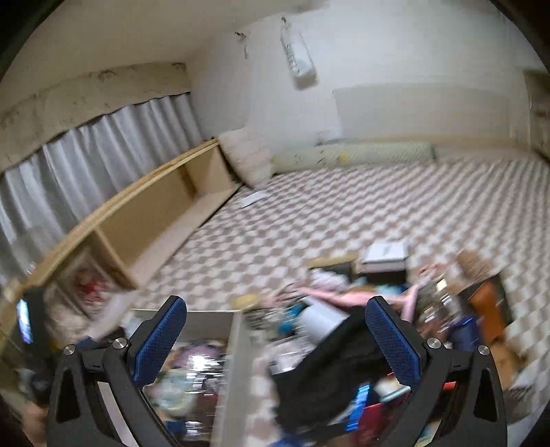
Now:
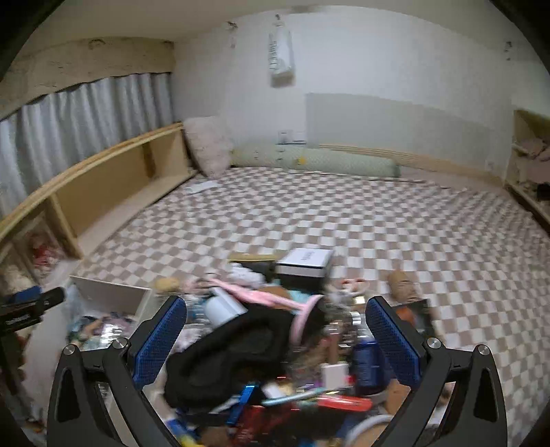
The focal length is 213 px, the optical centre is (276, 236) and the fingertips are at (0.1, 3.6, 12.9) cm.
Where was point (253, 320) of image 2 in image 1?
[360, 323]
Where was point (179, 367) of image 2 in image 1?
[295, 385]
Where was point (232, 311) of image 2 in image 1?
[334, 317]
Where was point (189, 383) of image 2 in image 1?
[308, 399]
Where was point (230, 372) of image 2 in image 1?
[347, 378]
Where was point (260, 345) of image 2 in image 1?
[369, 345]
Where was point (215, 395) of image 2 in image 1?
[337, 404]
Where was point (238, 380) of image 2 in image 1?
[353, 385]
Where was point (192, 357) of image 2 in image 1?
[308, 372]
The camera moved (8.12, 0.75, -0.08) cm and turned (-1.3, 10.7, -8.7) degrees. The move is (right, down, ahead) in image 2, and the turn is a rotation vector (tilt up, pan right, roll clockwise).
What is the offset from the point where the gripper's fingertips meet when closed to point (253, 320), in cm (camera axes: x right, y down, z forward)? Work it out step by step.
In image 1: (360, 323)
Lens distortion: too large to triangulate
Estimated depth ≈ 28.5 cm
Right of the camera ≈ -3.3 cm
Down from the camera ≈ 12.0 cm
Offset = (right, down, depth) - fingertips = (-3.3, 12.0, 28.5) - (0.1, 3.6, 12.9) = (-3.4, 8.4, 15.6) cm
Between the fingers? no
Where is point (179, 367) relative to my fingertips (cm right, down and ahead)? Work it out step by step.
In image 1: (295, 385)
Lens distortion: too large to triangulate
Estimated depth ≈ 21.9 cm
Right of the camera ≈ -12.7 cm
Down from the camera ≈ 17.1 cm
Offset = (right, down, depth) - fingertips = (-12.7, 17.1, 21.9) - (0.1, 3.6, 12.9) = (-12.8, 13.5, 9.0) cm
Between the fingers? no
